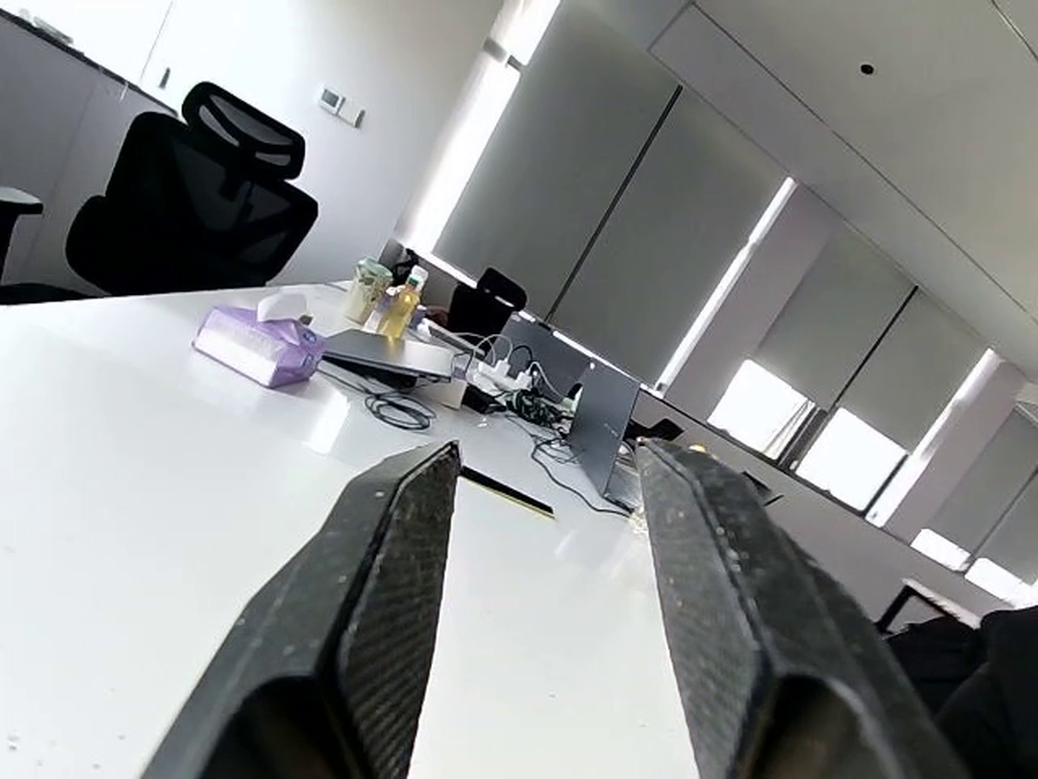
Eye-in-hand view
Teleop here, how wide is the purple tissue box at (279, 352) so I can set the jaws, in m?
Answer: roughly 0.068 meters
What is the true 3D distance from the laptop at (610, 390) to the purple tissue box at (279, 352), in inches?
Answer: Best guess: 25.2 inches.
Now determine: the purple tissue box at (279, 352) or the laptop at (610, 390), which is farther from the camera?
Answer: The laptop, by depth.
